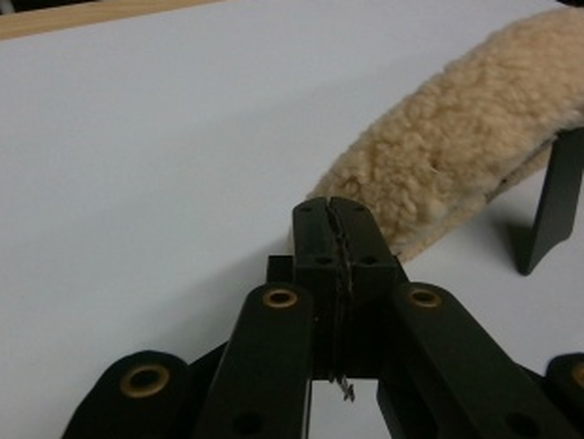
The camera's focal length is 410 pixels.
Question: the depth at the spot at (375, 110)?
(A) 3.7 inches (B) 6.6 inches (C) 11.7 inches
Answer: C

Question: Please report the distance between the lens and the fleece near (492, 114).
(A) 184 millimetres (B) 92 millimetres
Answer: B

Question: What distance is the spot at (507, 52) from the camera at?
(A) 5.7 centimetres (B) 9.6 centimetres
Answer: B

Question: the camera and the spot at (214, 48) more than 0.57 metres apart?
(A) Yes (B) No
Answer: B

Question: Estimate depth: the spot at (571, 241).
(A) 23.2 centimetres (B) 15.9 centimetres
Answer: A

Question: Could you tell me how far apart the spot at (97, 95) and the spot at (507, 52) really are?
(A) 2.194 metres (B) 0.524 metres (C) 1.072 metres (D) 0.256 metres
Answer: D

